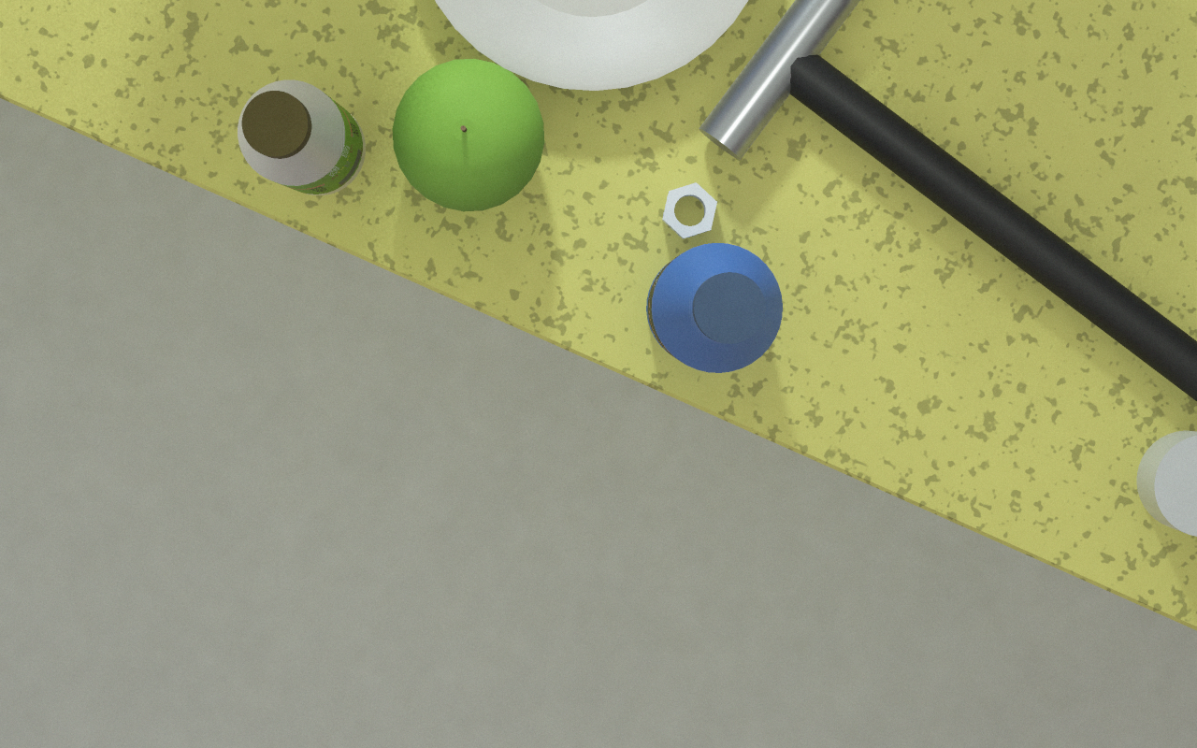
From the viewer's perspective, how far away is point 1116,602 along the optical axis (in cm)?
177.3

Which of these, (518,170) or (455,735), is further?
(455,735)

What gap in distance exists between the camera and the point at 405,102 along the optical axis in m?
1.076

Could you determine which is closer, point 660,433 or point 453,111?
point 453,111

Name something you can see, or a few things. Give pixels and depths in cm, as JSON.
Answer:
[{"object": "nut", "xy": [697, 194], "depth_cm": 111.6}]

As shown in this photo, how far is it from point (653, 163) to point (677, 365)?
0.350 ft

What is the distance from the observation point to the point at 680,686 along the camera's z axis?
177.5 centimetres

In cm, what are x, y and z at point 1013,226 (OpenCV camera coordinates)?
(21.2, -7.5, 110.4)

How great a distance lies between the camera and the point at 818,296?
1.131 metres

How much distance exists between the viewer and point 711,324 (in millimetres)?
901

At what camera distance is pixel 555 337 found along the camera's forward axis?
1.132 meters

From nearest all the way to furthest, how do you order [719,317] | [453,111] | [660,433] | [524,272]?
1. [719,317]
2. [453,111]
3. [524,272]
4. [660,433]

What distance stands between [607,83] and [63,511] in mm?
842

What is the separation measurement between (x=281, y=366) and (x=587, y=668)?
35.3cm

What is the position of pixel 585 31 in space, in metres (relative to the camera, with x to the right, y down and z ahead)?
(-0.007, -0.178, 1.119)

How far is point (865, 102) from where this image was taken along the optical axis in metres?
1.104

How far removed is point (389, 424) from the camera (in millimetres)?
1768
